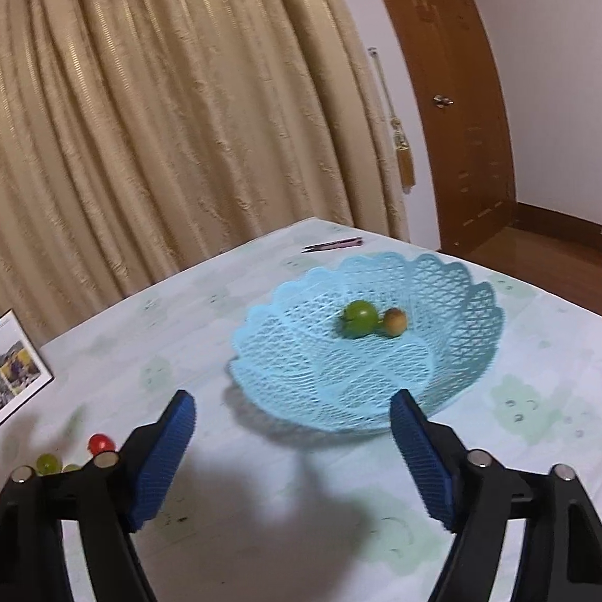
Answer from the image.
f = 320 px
From the camera's view, to reach the light blue lattice basket at <294, 366>, which way must the small tan fruit at <393, 317> travel horizontally?
Left
In camera terms, the target is the light blue lattice basket at <294, 366>: what left/right, up/down and forward/back move should the green fruit at <361, 320> make to get there?
0.061 m to the left, 0.042 m down, 0.004 m back
Is the green fruit at <361, 320> less than 0.08 m wide? (yes/no)
Yes
